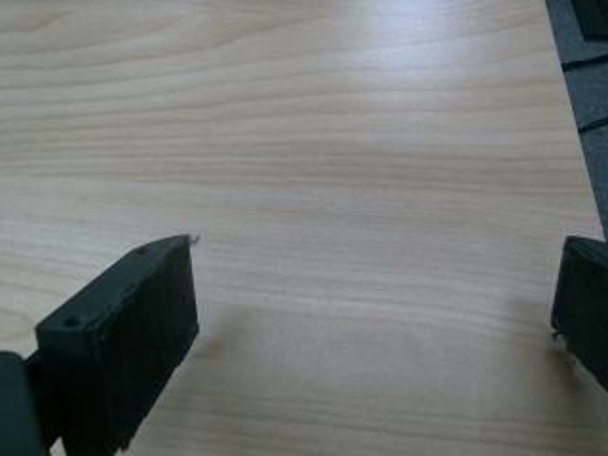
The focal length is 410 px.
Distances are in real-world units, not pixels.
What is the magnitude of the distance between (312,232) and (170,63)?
0.095 metres

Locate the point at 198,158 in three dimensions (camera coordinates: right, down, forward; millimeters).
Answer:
(-34, -23, 138)

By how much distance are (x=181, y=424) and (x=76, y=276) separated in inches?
2.10

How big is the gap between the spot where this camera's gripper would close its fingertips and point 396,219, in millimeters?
13

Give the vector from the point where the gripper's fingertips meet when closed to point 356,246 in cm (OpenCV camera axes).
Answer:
(-0.4, -0.1, 0.4)

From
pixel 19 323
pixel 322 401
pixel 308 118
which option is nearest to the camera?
pixel 322 401

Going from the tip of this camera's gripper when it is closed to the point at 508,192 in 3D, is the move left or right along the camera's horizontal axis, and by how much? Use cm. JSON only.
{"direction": "right", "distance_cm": 4.2}

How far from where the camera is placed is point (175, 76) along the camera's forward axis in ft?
0.520

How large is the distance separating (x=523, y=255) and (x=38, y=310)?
0.133 m

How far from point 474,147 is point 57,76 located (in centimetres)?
15.7

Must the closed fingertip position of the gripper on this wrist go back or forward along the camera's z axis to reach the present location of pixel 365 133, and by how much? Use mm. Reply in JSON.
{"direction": "forward", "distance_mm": 23}

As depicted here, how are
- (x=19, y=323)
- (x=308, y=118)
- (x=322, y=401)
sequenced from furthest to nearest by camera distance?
(x=308, y=118) → (x=19, y=323) → (x=322, y=401)

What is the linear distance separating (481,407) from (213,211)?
3.51 inches

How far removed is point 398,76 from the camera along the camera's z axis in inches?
5.69

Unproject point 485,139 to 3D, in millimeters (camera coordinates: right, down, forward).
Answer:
(58, -28, 127)

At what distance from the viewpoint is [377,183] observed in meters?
0.124

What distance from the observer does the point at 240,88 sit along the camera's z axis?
5.96 inches

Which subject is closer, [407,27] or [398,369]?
[398,369]

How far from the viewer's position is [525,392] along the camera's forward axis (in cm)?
9.2

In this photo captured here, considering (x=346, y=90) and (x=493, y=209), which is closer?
(x=493, y=209)

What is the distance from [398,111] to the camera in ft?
0.449

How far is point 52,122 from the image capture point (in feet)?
0.508

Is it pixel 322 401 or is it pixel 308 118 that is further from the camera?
pixel 308 118

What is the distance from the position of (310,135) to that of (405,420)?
0.292ft

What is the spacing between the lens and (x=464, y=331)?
0.100m

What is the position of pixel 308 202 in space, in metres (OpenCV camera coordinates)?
(0.002, -0.008, 0.124)

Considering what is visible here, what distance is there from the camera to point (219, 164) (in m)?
0.135
